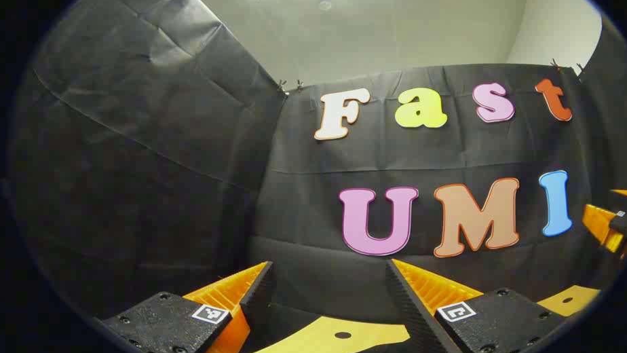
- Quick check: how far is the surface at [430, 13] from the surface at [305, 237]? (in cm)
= 223.2
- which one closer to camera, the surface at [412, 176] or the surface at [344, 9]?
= surface at [412, 176]
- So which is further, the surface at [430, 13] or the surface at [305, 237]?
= surface at [430, 13]
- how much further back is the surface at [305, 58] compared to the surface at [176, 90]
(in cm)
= 145.5
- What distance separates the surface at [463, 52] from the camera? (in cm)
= 142.3
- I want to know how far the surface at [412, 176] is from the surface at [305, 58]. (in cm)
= 195.7
